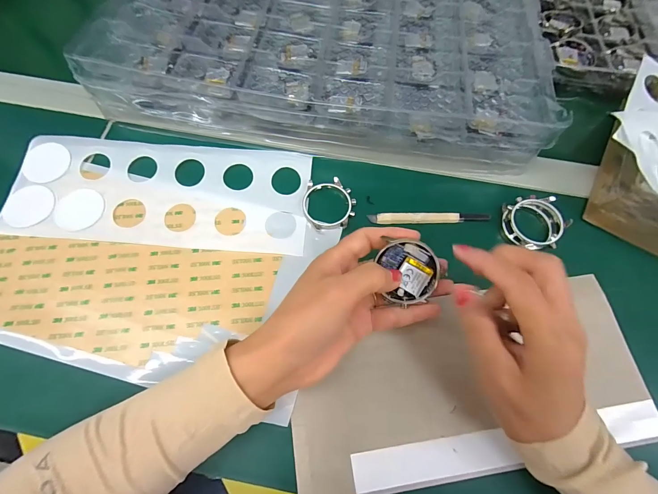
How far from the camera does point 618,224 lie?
0.288m

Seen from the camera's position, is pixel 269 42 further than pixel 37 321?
Yes

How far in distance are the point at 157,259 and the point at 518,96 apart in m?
0.368

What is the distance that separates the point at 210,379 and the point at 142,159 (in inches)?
9.42

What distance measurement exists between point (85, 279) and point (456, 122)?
0.364 m

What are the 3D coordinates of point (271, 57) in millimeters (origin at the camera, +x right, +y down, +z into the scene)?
(-60, -197, 335)

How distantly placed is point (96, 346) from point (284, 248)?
167 mm

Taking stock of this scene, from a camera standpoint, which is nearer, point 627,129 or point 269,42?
point 627,129

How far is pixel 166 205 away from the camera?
302mm

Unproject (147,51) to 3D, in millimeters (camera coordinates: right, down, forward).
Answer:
(-184, -198, 327)

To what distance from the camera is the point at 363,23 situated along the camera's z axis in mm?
371

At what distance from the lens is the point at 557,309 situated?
174 millimetres

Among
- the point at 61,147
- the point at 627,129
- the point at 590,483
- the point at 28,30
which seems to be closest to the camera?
the point at 590,483

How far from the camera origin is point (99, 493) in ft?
0.579

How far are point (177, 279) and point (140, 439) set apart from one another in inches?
5.00

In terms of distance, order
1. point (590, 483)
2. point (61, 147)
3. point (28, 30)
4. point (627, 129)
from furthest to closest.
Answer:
point (28, 30), point (61, 147), point (627, 129), point (590, 483)

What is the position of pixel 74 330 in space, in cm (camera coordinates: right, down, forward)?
(-20.4, 6.7, 25.9)

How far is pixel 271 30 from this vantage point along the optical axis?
356 mm

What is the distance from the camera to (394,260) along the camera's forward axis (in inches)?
8.85

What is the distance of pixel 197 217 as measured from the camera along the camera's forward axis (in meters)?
0.299

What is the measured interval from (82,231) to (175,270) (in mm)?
97

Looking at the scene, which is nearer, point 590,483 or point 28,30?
point 590,483

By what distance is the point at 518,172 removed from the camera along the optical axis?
321 millimetres
